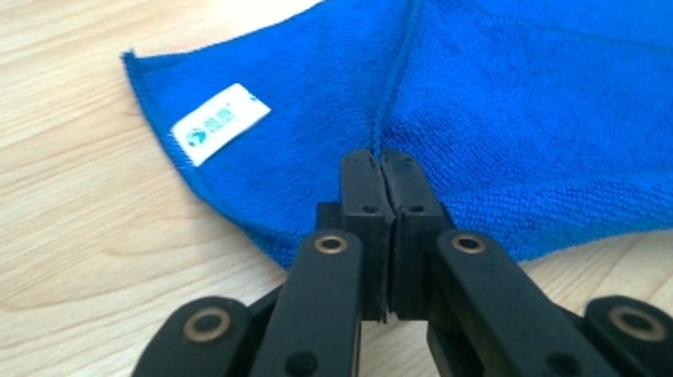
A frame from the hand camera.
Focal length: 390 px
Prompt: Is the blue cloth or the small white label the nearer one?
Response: The small white label.

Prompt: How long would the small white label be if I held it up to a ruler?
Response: 3.4cm.

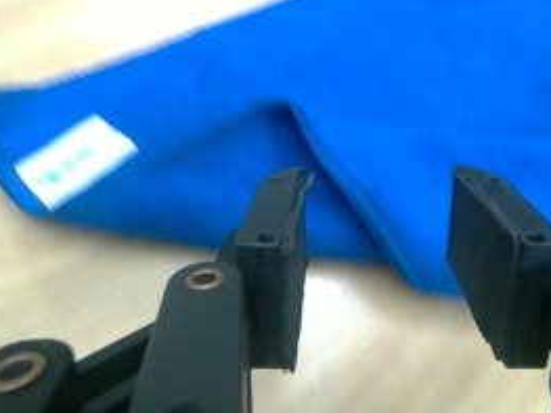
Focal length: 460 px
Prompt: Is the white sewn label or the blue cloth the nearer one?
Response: The white sewn label.

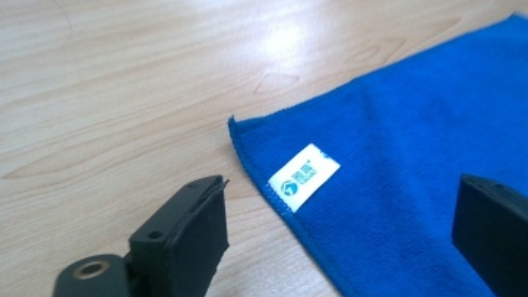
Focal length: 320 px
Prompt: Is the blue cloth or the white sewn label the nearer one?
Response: The white sewn label.

